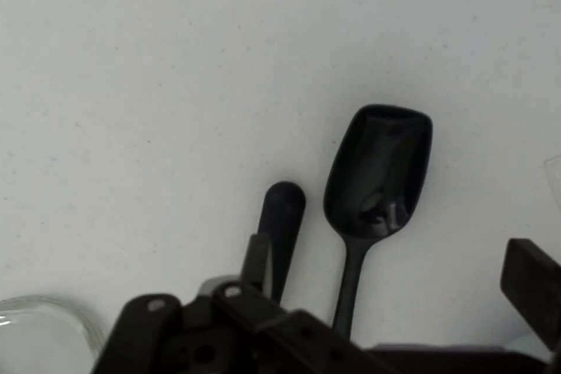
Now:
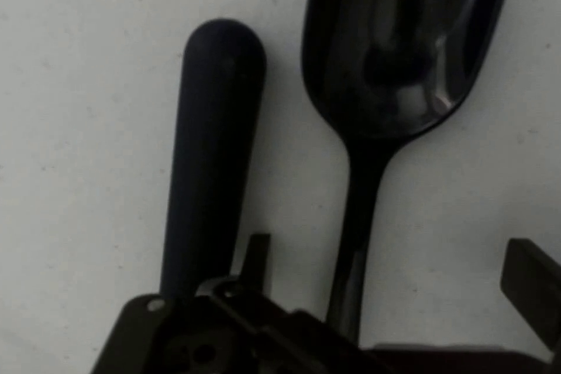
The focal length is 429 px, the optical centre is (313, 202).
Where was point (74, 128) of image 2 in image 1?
[200, 231]
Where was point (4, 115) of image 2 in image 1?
[165, 224]
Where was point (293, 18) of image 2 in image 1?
[319, 179]
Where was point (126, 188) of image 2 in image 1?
[223, 262]
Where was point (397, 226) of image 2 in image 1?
[373, 285]
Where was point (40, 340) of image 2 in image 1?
hidden
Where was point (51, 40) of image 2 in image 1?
[194, 188]
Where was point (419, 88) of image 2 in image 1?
[383, 220]
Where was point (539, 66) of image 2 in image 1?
[450, 203]
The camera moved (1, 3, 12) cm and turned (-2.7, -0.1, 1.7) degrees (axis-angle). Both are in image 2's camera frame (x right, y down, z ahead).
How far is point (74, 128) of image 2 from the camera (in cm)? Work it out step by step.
Match in image 1: (200, 231)
Lens distortion: small
Corrected for the turn = (200, 231) rotated by (2.7, 0.1, -1.7) degrees = (202, 214)
Shift in x = 202 - 74 = 128 px
Pixels from centre = 202 - 313 = -111 px
Depth = (focal length * move right - pixels from centre * move ahead) / shift = (429 * 1 - (-111) * 12) / 128 = (429 - (-1332)) / 128 = 1761 / 128 = 13.8 cm
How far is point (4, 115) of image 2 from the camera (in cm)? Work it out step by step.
Match in image 1: (165, 224)
Lens distortion: small
Corrected for the turn = (165, 224) rotated by (2.7, 0.1, -1.7) degrees = (166, 208)
Shift in x = 166 - 4 = 162 px
Pixels from centre = 166 - 313 = -147 px
Depth = (focal length * move right - pixels from centre * move ahead) / shift = (429 * 1 - (-147) * 12) / 162 = (429 - (-1764)) / 162 = 2193 / 162 = 13.5 cm
